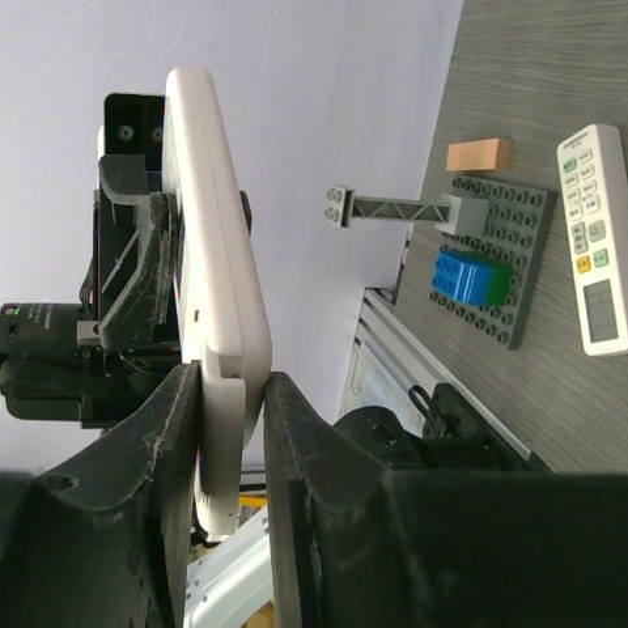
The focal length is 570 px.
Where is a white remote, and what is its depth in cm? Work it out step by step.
Pixel: (615, 321)
Edges: (587, 126), (619, 353)
Apparent size = sqrt((619 - 587)^2 + (353 - 126)^2) = 229 px
Actual size: about 14.9 cm
Distance from the camera = focal length * actual size / apparent size = 570 * 14.9 / 229 = 37.1 cm
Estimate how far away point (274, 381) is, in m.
0.13
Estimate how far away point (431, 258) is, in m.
0.59
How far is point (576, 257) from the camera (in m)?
0.38
